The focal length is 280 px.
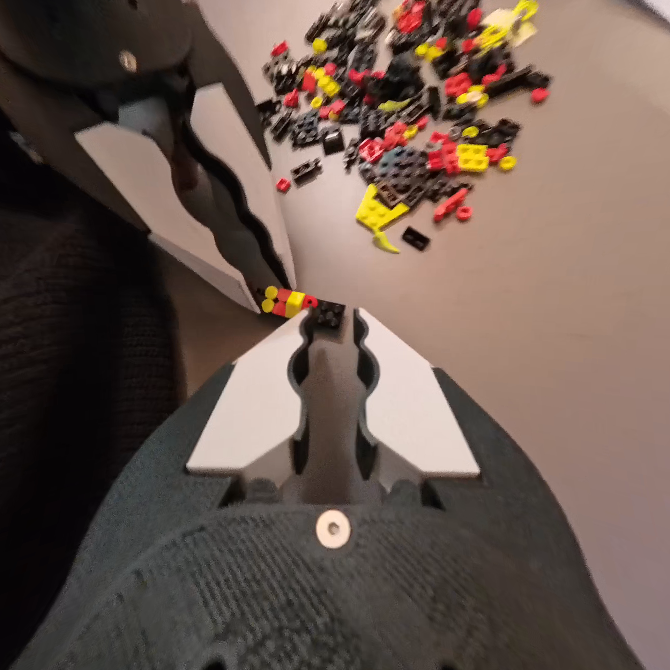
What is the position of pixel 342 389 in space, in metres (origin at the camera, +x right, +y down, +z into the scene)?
(0.004, 0.032, 0.164)

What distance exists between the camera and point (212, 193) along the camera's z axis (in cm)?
20.9

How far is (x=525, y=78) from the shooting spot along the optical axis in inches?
7.11

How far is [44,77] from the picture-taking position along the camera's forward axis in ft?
0.325

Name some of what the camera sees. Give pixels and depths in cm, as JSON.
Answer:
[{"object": "grey tabletop", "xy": [507, 326], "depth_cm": 15.6}]

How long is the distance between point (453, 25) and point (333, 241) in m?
0.175

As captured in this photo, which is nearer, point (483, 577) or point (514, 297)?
point (483, 577)

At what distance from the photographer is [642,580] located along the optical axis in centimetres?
12.5

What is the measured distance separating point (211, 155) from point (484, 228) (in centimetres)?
15.5

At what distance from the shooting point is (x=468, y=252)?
16.8 cm

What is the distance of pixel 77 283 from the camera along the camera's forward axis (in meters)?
0.144

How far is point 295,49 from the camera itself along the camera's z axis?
22.4 cm

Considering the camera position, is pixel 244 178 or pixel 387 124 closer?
pixel 244 178

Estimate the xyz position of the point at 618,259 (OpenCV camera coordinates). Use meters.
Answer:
(0.155, -0.041, 0.154)

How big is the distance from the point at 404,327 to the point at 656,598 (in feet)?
0.528

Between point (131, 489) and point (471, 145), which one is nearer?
point (131, 489)

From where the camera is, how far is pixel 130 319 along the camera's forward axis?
0.168 meters

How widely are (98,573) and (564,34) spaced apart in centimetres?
33.9
